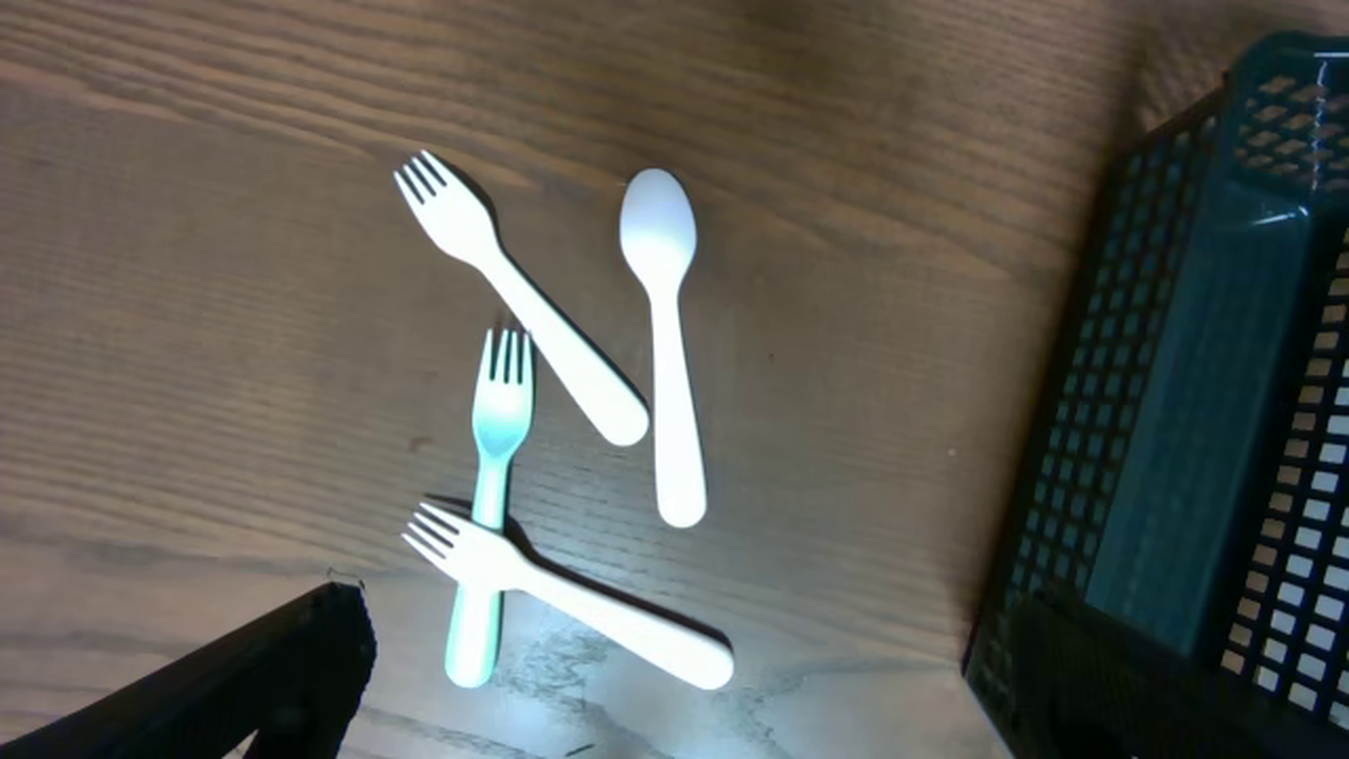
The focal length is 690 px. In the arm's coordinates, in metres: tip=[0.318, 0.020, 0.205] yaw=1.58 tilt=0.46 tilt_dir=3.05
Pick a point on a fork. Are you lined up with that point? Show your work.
Fork: at (456, 545)
Where the gripper would land: (651, 458)
Gap right in the image ~ -0.086 m
Gap up in the image ~ -0.038 m
Image right, in the arm's axes = (cos(yaw), sin(yaw)) = (cos(1.58), sin(1.58)) = (-0.009, 1.000)
Image up, in the arm's axes = (-sin(yaw), cos(yaw)) = (-1.000, -0.009)
Move = gap right * image right + gap up * image up = -0.086 * (-0.009, 1.000) + (-0.038) * (-1.000, -0.009) = (0.039, -0.086) m
New position = tip + move = (0.318, 0.020) + (0.039, -0.086) = (0.357, -0.066) m
Distance to move = sqrt(0.039**2 + (-0.086)**2) = 0.094 m
Lined up (within 0.02 m)? 0.094 >= 0.02, so no
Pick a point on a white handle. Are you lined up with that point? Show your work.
White handle: at (605, 399)
Where the gripper would land: (651, 458)
Gap right in the image ~ -0.021 m
Gap up in the image ~ 0.026 m
Image right, in the arm's axes = (cos(yaw), sin(yaw)) = (cos(1.58), sin(1.58)) = (-0.009, 1.000)
Image up, in the arm's axes = (-sin(yaw), cos(yaw)) = (-1.000, -0.009)
Move = gap right * image right + gap up * image up = -0.021 * (-0.009, 1.000) + 0.026 * (-1.000, -0.009) = (-0.026, -0.021) m
New position = tip + move = (0.318, 0.020) + (-0.026, -0.021) = (0.292, -0.001) m
Distance to move = sqrt((-0.026)**2 + (-0.021)**2) = 0.033 m
Lined up (within 0.02 m)? 0.033 >= 0.02, so no
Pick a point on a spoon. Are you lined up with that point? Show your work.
Spoon: at (658, 232)
Where the gripper would land: (651, 458)
Gap right in the image ~ 0.002 m
Gap up in the image ~ 0.101 m
Image right, in the arm's axes = (cos(yaw), sin(yaw)) = (cos(1.58), sin(1.58)) = (-0.009, 1.000)
Image up, in the arm's axes = (-sin(yaw), cos(yaw)) = (-1.000, -0.009)
Move = gap right * image right + gap up * image up = 0.002 * (-0.009, 1.000) + 0.101 * (-1.000, -0.009) = (-0.101, 0.001) m
New position = tip + move = (0.318, 0.020) + (-0.101, 0.001) = (0.217, 0.021) m
Distance to move = sqrt((-0.101)**2 + 0.001**2) = 0.101 m
Lined up (within 0.02 m)? 0.101 >= 0.02, so no
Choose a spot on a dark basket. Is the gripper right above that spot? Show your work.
Dark basket: at (1177, 517)
Where the gripper would land: (651, 458)
Gap right in the image ~ 0.247 m
Gap up in the image ~ -0.026 m
Image right, in the arm's axes = (cos(yaw), sin(yaw)) = (cos(1.58), sin(1.58)) = (-0.009, 1.000)
Image up, in the arm's axes = (-sin(yaw), cos(yaw)) = (-1.000, -0.009)
Move = gap right * image right + gap up * image up = 0.247 * (-0.009, 1.000) + (-0.026) * (-1.000, -0.009) = (0.024, 0.247) m
New position = tip + move = (0.318, 0.020) + (0.024, 0.247) = (0.342, 0.267) m
Distance to move = sqrt(0.024**2 + 0.247**2) = 0.248 m
Lined up (within 0.02 m)? 0.248 >= 0.02, so no
